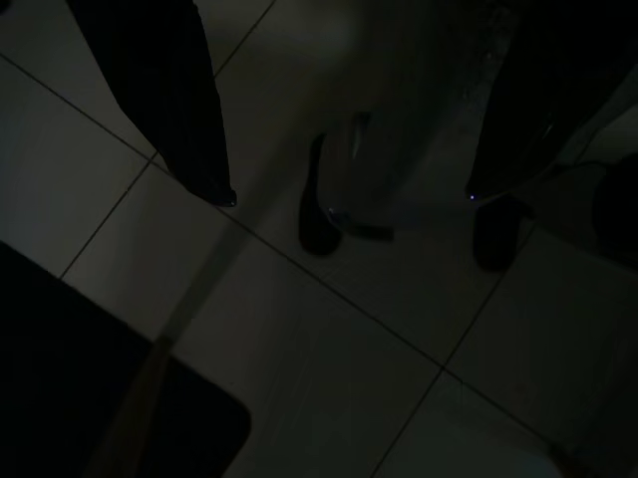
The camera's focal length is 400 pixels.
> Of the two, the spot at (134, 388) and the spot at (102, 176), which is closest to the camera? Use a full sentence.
From the camera's viewpoint, the closer of the spot at (134, 388) and the spot at (102, 176) is the spot at (134, 388).
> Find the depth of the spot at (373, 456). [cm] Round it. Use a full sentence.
The camera's distance to the spot at (373, 456) comes out to 65 cm.
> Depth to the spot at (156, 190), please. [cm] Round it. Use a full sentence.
Relative to the camera, the spot at (156, 190) sits at a depth of 65 cm.
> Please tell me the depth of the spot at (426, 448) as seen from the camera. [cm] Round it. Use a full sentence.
The camera's distance to the spot at (426, 448) comes out to 65 cm.
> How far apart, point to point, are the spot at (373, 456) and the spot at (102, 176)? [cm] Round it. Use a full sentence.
The spot at (373, 456) and the spot at (102, 176) sit about 64 cm from each other.
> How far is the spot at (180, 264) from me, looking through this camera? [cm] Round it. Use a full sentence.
In this image, the depth of the spot at (180, 264) is roughly 64 cm.
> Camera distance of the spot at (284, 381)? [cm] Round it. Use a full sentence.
The camera's distance to the spot at (284, 381) comes out to 64 cm.
